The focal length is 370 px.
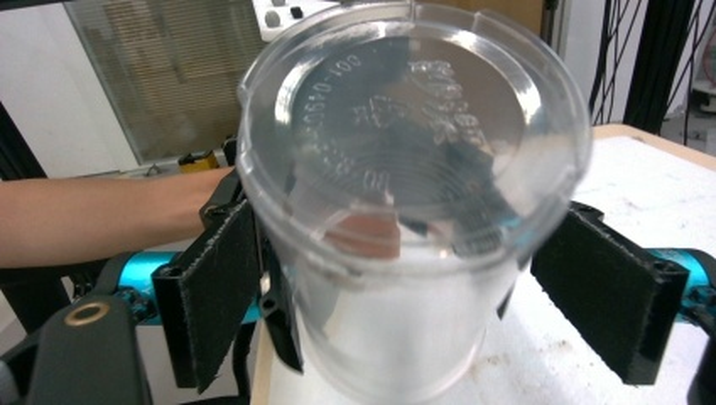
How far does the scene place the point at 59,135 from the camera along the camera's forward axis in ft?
7.496

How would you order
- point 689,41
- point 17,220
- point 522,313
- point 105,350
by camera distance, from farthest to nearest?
1. point 689,41
2. point 17,220
3. point 522,313
4. point 105,350

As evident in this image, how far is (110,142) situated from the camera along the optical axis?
2.354 metres

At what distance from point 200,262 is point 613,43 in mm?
1345

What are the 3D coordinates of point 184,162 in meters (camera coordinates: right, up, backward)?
(-1.051, 0.248, -2.237)

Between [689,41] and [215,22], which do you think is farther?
[215,22]

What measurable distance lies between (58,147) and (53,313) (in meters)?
2.484

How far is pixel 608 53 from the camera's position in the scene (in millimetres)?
1082

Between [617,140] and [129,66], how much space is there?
2509 mm

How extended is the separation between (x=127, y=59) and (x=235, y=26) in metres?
0.675

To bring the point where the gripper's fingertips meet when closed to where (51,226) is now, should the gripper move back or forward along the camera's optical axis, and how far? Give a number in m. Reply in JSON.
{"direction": "forward", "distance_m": 0.200}

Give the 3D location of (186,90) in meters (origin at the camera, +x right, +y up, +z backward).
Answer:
(-1.069, 0.712, -2.295)

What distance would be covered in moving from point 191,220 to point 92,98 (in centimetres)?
249.3

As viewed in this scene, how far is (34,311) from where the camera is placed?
42.0cm

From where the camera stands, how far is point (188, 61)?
87.20 inches

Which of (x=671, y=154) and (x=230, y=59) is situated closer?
(x=671, y=154)

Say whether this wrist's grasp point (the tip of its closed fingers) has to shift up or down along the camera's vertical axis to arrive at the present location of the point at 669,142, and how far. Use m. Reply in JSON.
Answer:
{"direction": "up", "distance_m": 0.098}

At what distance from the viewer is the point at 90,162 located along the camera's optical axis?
2.394m

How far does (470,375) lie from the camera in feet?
0.800

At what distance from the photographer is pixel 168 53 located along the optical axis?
2173mm

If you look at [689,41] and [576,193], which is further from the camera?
[689,41]

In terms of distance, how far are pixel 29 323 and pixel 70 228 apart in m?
0.211

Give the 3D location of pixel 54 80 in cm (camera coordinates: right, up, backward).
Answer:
(-177.2, 72.4, -213.5)

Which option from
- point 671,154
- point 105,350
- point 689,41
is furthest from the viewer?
point 689,41

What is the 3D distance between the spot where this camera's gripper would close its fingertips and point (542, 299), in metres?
0.236

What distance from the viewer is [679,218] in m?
0.350

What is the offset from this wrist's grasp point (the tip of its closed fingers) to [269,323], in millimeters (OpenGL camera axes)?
(-36, -29, 0)
